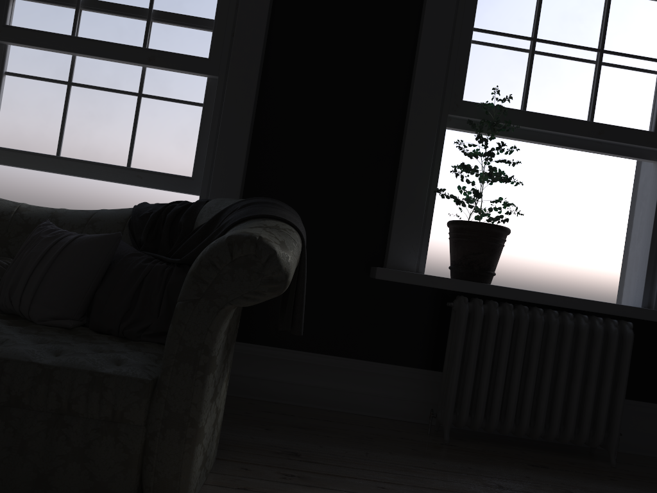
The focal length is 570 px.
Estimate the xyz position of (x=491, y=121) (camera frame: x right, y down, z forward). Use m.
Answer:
(0.99, -0.84, 3.48)

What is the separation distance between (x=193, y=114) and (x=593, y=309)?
265 cm

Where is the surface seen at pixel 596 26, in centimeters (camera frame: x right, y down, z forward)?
(167, -144, 354)

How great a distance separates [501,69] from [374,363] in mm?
1977

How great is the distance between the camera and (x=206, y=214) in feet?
8.71

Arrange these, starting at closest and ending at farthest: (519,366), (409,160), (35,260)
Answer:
(35,260), (519,366), (409,160)

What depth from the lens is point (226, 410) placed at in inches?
124

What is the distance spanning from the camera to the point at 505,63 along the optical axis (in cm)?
351

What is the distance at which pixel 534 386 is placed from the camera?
3198 mm

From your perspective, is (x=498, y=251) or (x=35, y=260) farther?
(x=498, y=251)

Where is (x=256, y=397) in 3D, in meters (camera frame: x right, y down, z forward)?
(-0.44, 0.85, 3.48)

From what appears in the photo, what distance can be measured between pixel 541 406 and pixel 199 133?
2.56 metres

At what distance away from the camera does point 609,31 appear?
3540mm

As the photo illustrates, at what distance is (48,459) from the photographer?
181cm

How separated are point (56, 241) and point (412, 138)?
2.05 m

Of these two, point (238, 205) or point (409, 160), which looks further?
point (409, 160)

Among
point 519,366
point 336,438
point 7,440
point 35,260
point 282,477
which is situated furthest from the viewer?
point 519,366

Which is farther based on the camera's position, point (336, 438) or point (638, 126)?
point (638, 126)

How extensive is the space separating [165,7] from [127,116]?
2.28ft

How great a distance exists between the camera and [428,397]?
11.6ft

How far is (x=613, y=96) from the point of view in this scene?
3.54 meters

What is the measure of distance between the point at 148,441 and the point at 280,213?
967mm

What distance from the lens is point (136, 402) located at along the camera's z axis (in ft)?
6.05
